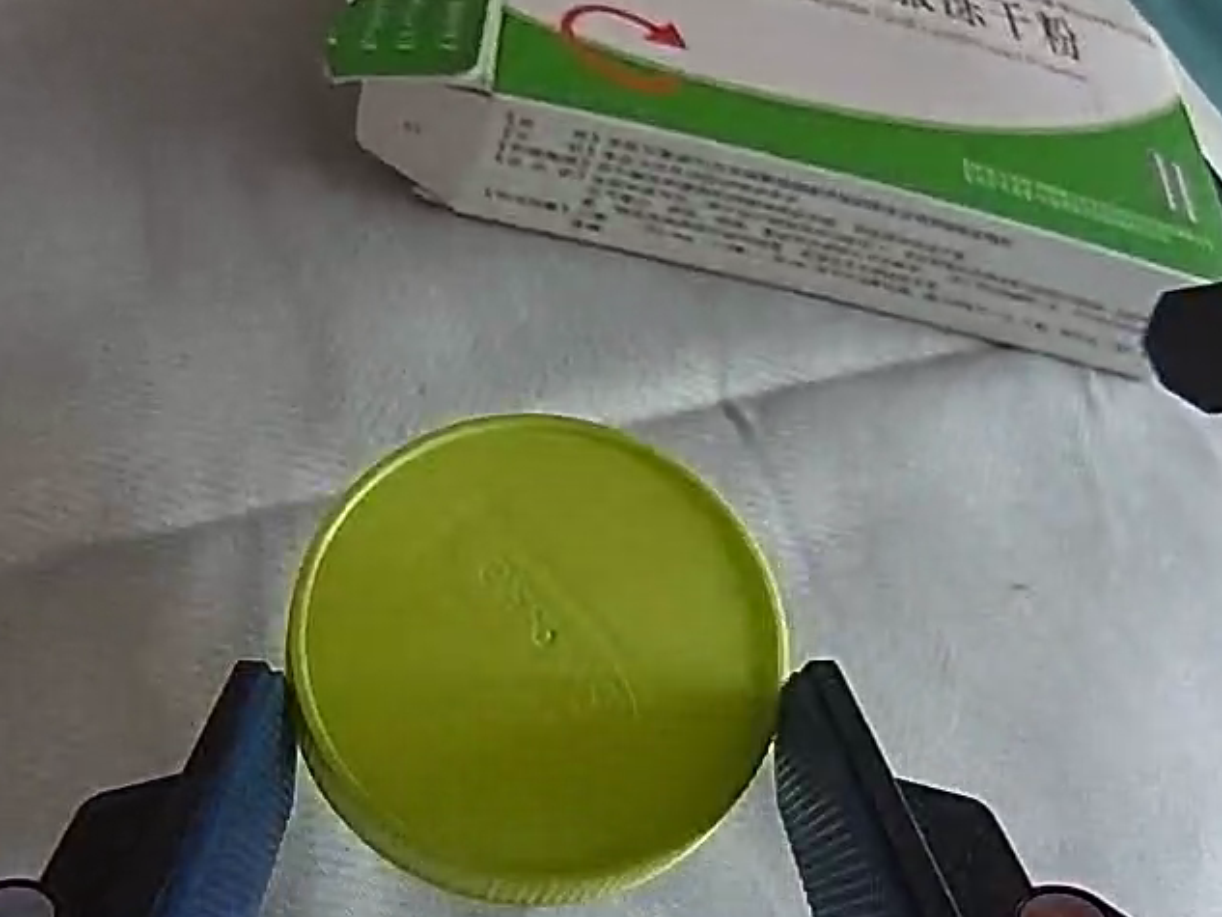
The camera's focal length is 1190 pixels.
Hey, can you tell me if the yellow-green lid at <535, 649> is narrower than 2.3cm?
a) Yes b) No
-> b
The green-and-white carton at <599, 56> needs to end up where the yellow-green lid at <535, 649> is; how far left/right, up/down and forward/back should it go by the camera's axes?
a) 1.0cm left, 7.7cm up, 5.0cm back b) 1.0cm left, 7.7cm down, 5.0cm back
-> b
